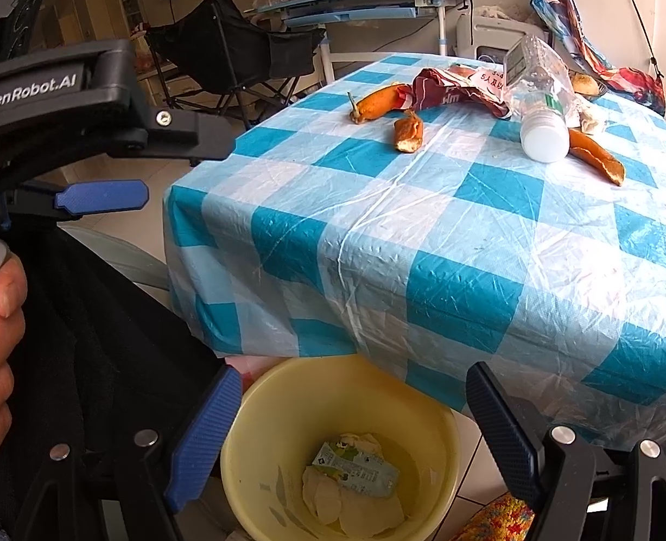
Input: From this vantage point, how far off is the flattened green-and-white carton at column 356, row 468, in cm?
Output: 41.9
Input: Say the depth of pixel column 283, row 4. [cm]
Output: 99.5
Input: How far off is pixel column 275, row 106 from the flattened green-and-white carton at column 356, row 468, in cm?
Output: 157.6
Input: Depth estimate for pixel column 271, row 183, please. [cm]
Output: 23.2
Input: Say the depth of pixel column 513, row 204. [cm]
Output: 17.9
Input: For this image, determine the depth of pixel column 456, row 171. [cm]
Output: 21.4
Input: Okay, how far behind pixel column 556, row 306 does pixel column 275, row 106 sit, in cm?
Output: 137.5
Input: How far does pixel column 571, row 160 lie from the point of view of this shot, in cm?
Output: 21.2
